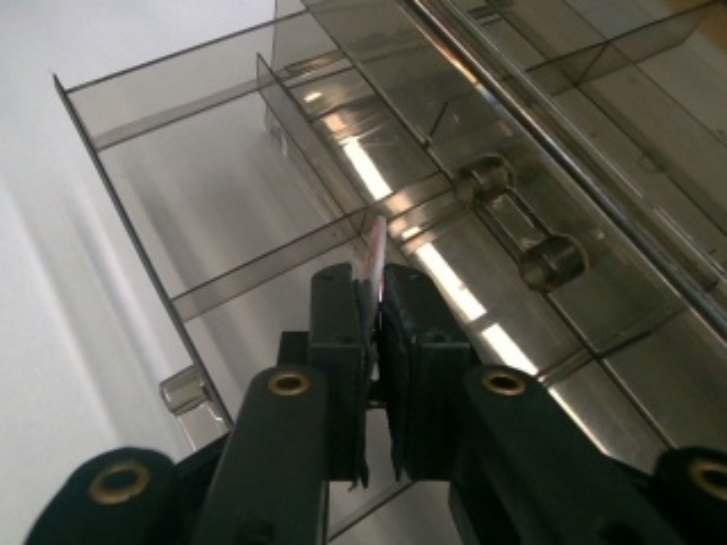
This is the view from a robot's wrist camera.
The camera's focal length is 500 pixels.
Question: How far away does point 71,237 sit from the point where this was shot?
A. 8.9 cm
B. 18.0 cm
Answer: B.

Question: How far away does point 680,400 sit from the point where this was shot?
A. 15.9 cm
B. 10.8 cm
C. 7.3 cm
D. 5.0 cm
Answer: B.

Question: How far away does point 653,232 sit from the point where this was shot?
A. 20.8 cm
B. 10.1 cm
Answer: B.

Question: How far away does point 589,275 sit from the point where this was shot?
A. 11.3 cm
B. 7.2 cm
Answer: A.

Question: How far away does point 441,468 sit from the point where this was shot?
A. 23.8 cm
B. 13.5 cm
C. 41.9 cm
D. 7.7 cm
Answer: D.

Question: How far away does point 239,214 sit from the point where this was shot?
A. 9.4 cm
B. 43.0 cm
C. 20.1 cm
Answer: C.

